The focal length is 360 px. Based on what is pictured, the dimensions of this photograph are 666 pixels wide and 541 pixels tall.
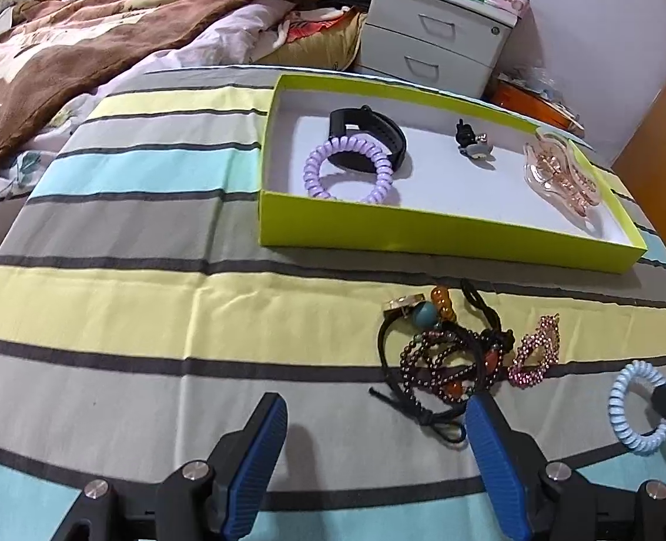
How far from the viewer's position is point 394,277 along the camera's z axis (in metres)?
0.18

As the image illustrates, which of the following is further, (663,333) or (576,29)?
(576,29)

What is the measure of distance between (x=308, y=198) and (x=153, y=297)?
85 millimetres

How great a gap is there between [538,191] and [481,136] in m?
0.07

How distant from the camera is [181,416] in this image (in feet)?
0.41

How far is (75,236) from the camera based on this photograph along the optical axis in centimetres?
16.9

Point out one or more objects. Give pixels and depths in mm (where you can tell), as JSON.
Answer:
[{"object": "purple spiral tie", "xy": [348, 167]}, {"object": "lime green tray", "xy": [439, 238], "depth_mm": 182}, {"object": "striped cloth", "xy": [146, 311], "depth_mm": 149}, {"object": "white bedside cabinet", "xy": [439, 35], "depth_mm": 811}, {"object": "pink rhinestone clip", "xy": [536, 354], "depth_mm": 159}, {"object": "black band", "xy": [375, 132]}]

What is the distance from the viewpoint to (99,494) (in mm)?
63

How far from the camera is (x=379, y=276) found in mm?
181

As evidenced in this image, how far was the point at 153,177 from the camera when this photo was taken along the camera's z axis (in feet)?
0.67

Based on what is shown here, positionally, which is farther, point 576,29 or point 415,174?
point 576,29

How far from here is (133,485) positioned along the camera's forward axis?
0.10m

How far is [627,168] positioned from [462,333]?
54.29 inches

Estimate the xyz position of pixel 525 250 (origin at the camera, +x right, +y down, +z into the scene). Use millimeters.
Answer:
(113, -14, 194)

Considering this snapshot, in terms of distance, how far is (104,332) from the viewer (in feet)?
0.46

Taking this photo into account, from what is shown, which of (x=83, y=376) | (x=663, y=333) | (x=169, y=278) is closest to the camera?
(x=83, y=376)

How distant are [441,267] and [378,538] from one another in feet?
0.46

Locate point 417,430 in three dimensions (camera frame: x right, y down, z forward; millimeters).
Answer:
(33, 65, 134)
